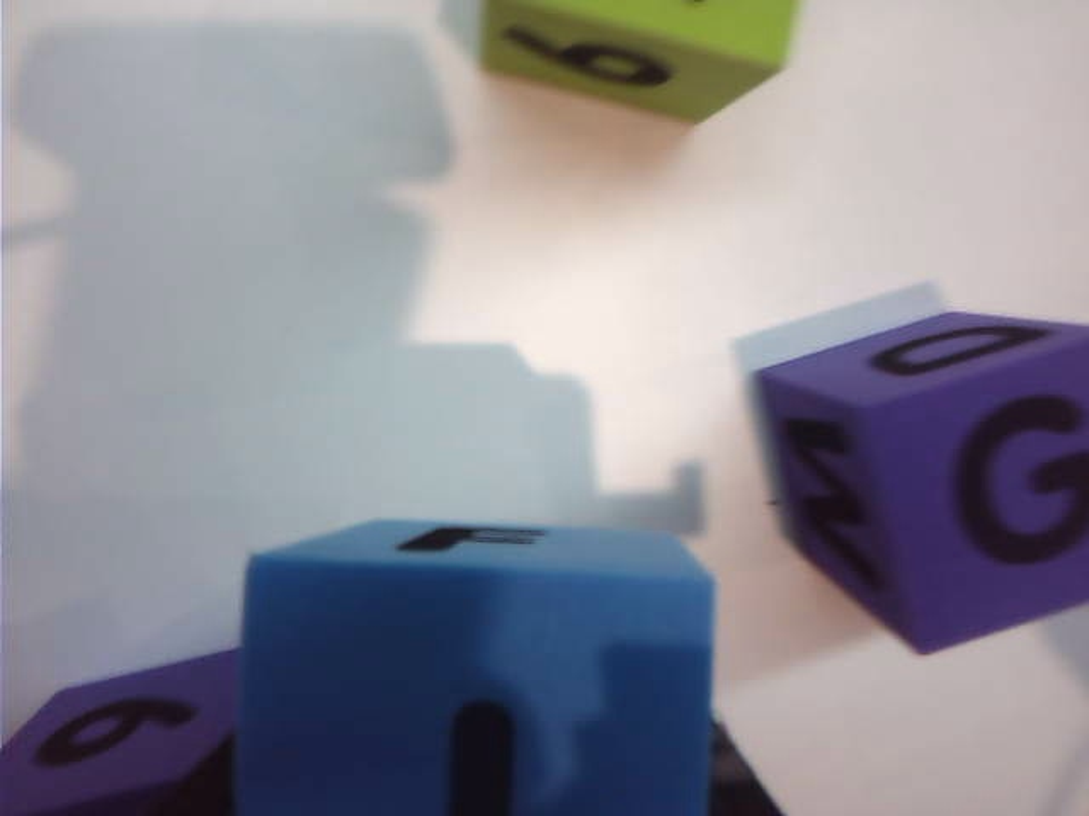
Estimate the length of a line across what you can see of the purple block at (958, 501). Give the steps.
True span ≈ 6.9 cm
Edges: (912, 324), (992, 631)
Apparent span = sqrt((992 - 912)^2 + (631 - 324)^2) = 317 px
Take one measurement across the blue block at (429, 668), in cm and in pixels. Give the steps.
True span ≈ 4.7 cm
Edges: (244, 668), (710, 668)
Apparent span = 710 - 244 = 466 px
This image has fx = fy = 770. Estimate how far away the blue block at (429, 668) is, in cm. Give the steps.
Distance = focal length * true span / apparent span = 770 * 4.7 / 466 = 7.8 cm
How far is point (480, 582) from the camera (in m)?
0.080
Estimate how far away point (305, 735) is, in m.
0.079
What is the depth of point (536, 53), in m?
0.145
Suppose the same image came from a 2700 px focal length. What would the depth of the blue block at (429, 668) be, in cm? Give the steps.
Distance = focal length * true span / apparent span = 2700 * 4.7 / 466 = 27.2 cm
